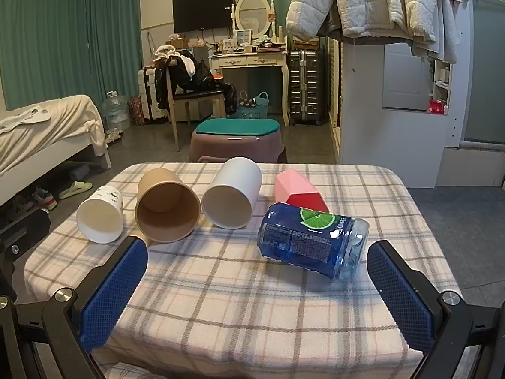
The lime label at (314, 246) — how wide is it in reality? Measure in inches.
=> About 2.4 in.
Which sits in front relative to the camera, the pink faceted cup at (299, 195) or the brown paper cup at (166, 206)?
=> The pink faceted cup.
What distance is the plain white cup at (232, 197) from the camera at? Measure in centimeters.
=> About 34.2 cm.
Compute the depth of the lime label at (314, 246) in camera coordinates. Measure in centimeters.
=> About 24.4 cm.
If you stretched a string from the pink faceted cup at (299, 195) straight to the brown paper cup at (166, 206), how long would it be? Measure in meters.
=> About 0.212 m.
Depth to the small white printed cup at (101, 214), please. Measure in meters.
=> About 0.320 m.
